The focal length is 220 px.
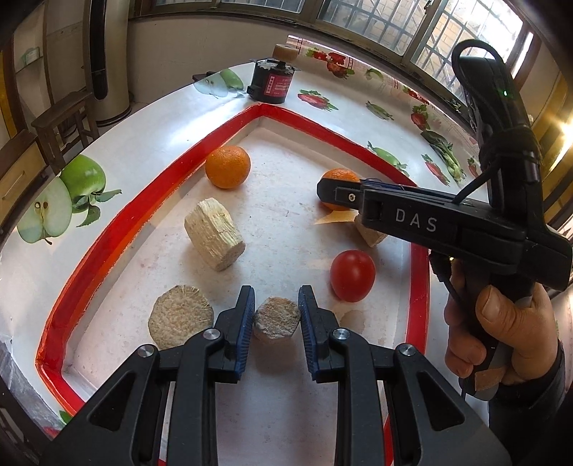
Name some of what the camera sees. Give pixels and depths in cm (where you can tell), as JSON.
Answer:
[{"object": "red-rimmed tray", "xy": [118, 229], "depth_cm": 10.6}, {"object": "small cut chunk", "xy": [277, 321], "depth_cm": 10.8}, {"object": "orange", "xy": [341, 175]}, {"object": "red label", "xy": [272, 84], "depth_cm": 25.8}, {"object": "red tomato", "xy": [353, 275], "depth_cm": 12.9}]

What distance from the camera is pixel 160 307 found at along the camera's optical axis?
0.088 m

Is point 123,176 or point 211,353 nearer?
point 211,353

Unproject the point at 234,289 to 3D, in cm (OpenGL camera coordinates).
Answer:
(-2.5, -3.3, -13.1)

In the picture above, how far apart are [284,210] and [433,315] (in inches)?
6.81

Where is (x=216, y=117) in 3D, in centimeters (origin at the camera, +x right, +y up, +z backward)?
(-7.0, 13.9, -22.8)

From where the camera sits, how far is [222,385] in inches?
3.87

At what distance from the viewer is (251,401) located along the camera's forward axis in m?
0.097

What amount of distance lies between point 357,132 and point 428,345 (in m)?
0.303

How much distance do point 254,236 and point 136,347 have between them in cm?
10.7

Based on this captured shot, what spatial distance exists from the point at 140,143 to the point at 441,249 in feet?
0.775

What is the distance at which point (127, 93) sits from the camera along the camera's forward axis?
4.101 ft

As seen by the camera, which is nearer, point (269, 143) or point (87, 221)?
point (87, 221)

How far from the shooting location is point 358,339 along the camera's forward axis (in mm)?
75

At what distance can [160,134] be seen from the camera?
18.2 centimetres

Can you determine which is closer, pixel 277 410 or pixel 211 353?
pixel 211 353

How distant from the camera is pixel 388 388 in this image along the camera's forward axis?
0.061m

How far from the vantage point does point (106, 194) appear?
13.7 cm
